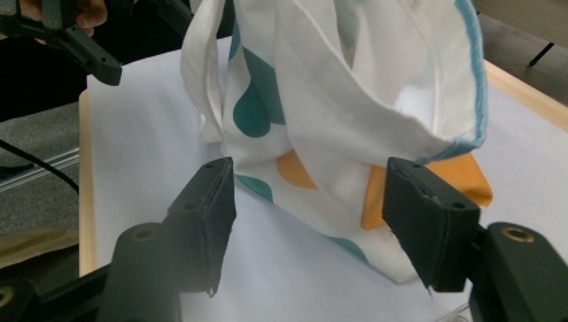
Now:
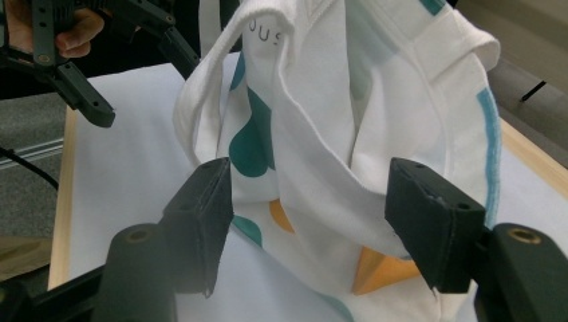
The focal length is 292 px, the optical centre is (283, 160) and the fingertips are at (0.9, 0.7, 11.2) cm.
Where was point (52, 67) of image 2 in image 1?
[61, 31]
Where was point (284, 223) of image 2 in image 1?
[295, 177]
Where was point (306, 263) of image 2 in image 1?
[316, 212]
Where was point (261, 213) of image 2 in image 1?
[270, 172]
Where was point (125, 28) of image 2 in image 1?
[124, 3]
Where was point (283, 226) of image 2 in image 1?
[292, 181]
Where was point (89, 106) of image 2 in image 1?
[97, 62]
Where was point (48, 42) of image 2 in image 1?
[55, 7]
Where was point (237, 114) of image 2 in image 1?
[237, 79]
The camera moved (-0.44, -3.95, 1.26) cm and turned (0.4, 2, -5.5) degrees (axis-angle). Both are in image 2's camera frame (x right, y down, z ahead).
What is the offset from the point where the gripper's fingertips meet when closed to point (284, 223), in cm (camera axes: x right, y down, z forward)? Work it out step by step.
Match in image 1: (295, 177)
Lens distortion: small
Without the rotation = (295, 177) rotated by (-0.4, -2, 5.5) degrees = (283, 180)
Disparity in y = 180 - 223 = -43 px
Pixels from centre = 180 - 160 = 20 px
Depth = (focal length * move down - pixels from centre * move ahead) / disparity = (292 * (-3.95) - 20 * 1.26) / (-43) = (-1153.4 - 25.2) / (-43) = -1178.6 / (-43) = 27.4 cm
Right of the camera = (x - centre x) * depth / focal length = (284 - 283) * 27.4 / 292 = 0.1 cm
Down from the camera = (y - centre y) * depth / focal length = (223 - 160) * 27.4 / 292 = 5.9 cm
From the fingertips = (right, down, depth) - fingertips = (0.1, 5.9, 27.4) - (0.9, 0.7, 11.2) = (-0.8, 5.2, 16.2) cm
Between the fingers? no
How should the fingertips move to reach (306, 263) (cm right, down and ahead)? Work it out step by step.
Match in image 1: (316, 212)
Lens distortion: small
Without the rotation = (316, 212) rotated by (-0.4, -2, 5.5) degrees = (301, 216)
Disparity in y = 216 - 263 = -47 px
Pixels from centre = 216 - 160 = 56 px
Depth = (focal length * move down - pixels from centre * move ahead) / disparity = (292 * (-3.95) - 56 * 1.26) / (-47) = (-1153.4 - 70.56) / (-47) = -1223.96 / (-47) = 26.0 cm
Right of the camera = (x - centre x) * depth / focal length = (306 - 283) * 26.0 / 292 = 2.0 cm
Down from the camera = (y - centre y) * depth / focal length = (263 - 160) * 26.0 / 292 = 9.2 cm
From the fingertips = (right, down, depth) - fingertips = (2.0, 9.2, 26.0) - (0.9, 0.7, 11.2) = (1.1, 8.5, 14.8) cm
Between the fingers? no
